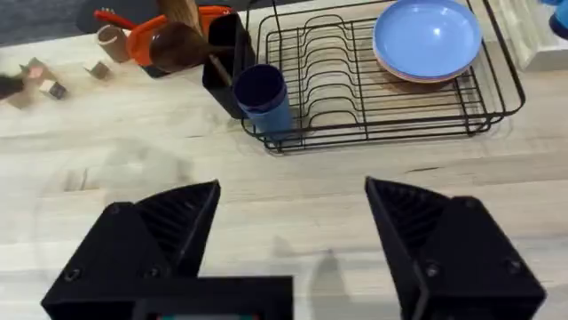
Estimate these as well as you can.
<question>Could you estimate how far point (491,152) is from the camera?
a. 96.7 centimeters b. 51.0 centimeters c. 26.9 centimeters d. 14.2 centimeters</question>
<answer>b. 51.0 centimeters</answer>
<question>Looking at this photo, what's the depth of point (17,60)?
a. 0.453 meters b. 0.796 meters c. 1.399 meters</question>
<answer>b. 0.796 meters</answer>
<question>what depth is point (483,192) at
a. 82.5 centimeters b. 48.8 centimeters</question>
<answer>b. 48.8 centimeters</answer>
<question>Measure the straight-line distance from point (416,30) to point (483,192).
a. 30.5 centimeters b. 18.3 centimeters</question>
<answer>a. 30.5 centimeters</answer>
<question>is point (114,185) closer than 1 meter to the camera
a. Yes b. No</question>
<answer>a. Yes</answer>
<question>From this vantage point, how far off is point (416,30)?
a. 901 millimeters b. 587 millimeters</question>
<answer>b. 587 millimeters</answer>
